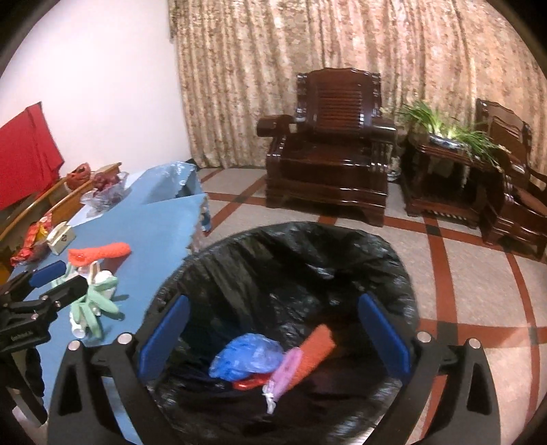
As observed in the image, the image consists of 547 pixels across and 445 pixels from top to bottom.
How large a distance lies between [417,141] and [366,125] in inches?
18.38

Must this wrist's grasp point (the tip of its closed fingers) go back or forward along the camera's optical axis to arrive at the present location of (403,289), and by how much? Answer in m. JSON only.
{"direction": "forward", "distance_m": 0.075}

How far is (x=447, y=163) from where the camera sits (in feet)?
4.26

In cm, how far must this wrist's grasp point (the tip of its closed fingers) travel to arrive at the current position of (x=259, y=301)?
25.6

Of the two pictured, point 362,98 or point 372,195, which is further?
point 362,98

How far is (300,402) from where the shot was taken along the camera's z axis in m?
0.21

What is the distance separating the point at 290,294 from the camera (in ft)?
1.28

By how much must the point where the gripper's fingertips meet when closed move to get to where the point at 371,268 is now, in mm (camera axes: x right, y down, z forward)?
(127, 10, 121)

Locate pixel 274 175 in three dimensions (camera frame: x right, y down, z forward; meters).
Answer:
(0.006, -0.378, 1.330)

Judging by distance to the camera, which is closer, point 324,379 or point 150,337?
point 150,337

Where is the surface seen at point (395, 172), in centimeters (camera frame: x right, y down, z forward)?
(107.5, -53.9, 156.8)

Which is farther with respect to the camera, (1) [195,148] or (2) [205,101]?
(1) [195,148]

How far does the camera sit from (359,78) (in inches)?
48.39

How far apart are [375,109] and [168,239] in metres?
1.62

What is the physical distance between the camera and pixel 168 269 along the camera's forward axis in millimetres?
354

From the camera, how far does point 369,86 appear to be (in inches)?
47.28

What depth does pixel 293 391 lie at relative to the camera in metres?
0.23

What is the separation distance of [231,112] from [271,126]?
1.19 m

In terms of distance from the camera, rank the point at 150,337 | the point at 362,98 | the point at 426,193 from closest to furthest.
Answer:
the point at 150,337, the point at 426,193, the point at 362,98

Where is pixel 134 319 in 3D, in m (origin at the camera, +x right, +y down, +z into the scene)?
(-0.223, 0.138, 0.262)

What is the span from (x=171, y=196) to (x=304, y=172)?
30.16 inches

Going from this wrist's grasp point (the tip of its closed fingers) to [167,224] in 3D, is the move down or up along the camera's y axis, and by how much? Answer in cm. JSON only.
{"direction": "up", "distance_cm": 5.9}

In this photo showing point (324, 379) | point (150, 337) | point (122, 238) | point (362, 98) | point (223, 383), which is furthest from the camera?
point (362, 98)

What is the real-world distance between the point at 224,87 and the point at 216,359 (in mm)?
2425

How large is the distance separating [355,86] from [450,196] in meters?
1.12

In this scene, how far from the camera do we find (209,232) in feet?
4.36

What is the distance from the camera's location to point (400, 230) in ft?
3.64
